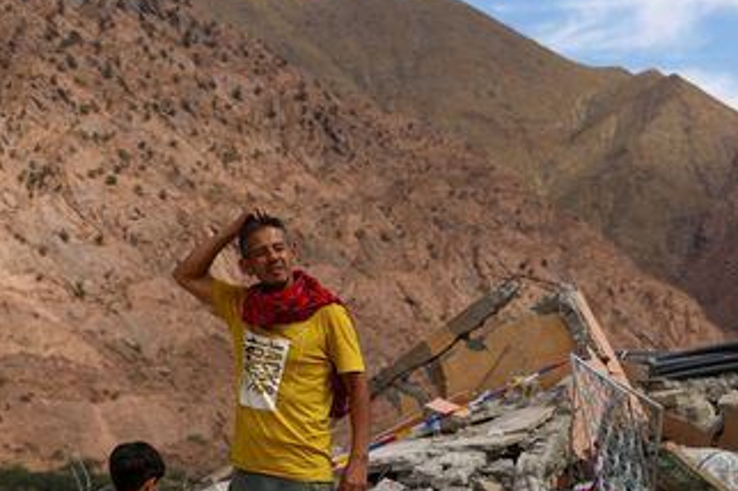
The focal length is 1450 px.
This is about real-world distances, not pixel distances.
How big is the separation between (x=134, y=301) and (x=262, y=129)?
31.2 feet

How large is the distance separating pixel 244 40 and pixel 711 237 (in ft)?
83.8

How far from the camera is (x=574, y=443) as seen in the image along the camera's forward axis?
9404 mm

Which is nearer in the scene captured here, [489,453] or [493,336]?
[489,453]

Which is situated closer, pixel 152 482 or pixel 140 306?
pixel 152 482

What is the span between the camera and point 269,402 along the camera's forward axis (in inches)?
164

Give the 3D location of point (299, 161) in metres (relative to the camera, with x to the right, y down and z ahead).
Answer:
(-1.95, -2.33, 40.95)

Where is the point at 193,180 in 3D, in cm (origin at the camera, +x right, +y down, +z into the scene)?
(-442, -164, 3705)

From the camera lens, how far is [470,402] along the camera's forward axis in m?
11.3

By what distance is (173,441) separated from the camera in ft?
97.7

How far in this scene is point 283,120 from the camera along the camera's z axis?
4242 cm

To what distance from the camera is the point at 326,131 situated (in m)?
43.3

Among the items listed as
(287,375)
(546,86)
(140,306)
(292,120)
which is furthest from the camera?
(546,86)

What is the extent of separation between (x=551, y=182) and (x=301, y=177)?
27.6m

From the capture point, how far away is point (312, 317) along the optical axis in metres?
4.23

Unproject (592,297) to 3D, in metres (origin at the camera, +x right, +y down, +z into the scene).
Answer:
(6.80, 1.57, 43.76)

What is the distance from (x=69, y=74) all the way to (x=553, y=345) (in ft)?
90.7

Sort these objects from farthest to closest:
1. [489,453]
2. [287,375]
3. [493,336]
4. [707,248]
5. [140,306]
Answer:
1. [707,248]
2. [140,306]
3. [493,336]
4. [489,453]
5. [287,375]

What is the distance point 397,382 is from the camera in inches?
490

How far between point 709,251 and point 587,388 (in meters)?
53.3

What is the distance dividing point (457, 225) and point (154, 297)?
39.3 feet

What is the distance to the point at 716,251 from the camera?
61.2m
